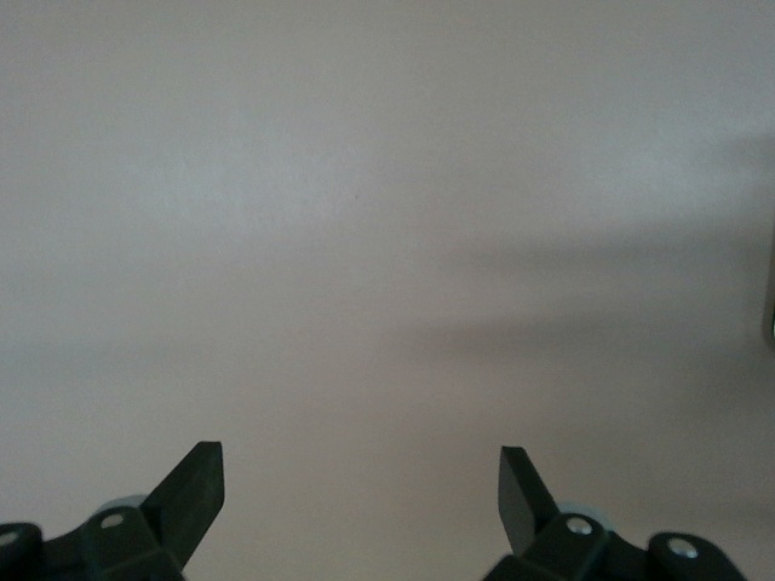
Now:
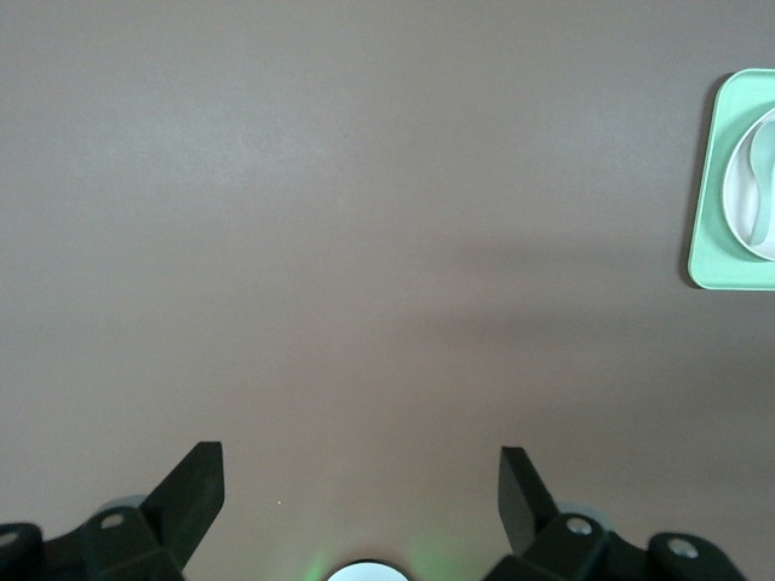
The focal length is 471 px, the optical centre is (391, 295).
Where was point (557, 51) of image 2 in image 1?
[598, 88]
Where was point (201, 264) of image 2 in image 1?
[200, 351]
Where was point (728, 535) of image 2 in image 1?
out of view
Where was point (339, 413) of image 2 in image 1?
[363, 514]
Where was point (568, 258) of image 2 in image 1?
[625, 326]
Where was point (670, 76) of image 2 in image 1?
[738, 107]
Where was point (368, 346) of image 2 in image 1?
[393, 437]
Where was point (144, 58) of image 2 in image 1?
[130, 129]
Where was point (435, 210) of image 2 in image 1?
[463, 277]
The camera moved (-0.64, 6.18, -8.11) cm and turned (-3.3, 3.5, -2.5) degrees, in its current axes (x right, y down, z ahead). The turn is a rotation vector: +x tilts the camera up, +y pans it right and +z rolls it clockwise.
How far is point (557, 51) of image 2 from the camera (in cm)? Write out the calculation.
In image 1: (598, 88)
Lens distortion: small
Corrected for the turn = (598, 88) rotated by (3.3, -3.5, 2.5) degrees = (579, 69)
Disparity in x = 579 − 557 = 22 px
Pixels from centre = 579 − 391 = 188 px
Depth = (focal length × move right − pixels from centre × move ahead) / disparity = (471 × (-0.64) − 188 × (-8.11)) / 22 = (-301.44 − (-1524.68)) / 22 = 1223.24 / 22 = 55.6 cm
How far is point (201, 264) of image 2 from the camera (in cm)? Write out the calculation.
In image 1: (200, 351)
Lens distortion: small
Corrected for the turn = (200, 351) rotated by (3.3, -3.5, 2.5) degrees = (165, 316)
Disparity in y = 316 − 264 = 52 px
Pixels from centre = 316 − 295 = 21 px
Depth = (focal length × move down − pixels from centre × move ahead) / disparity = (471 × 6.18 − 21 × (-8.11)) / 52 = (2910.78 − (-170.31)) / 52 = 3081.09 / 52 = 59.3 cm
